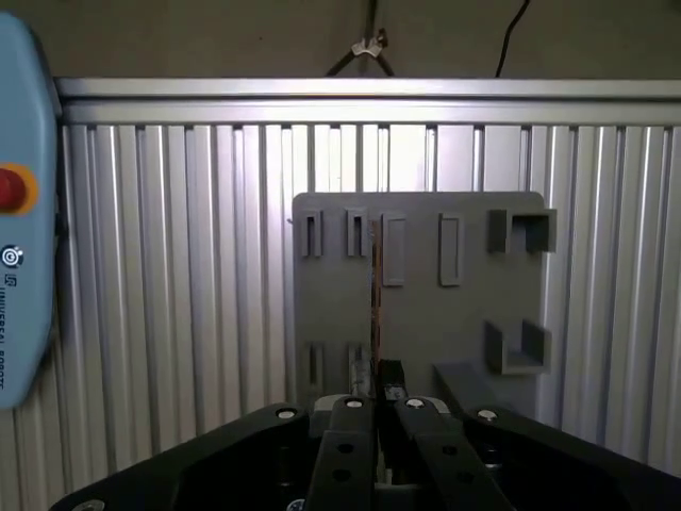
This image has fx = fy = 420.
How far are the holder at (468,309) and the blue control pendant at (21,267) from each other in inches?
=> 13.7 inches
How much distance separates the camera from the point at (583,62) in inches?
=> 42.8 inches
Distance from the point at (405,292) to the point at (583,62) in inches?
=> 42.8 inches
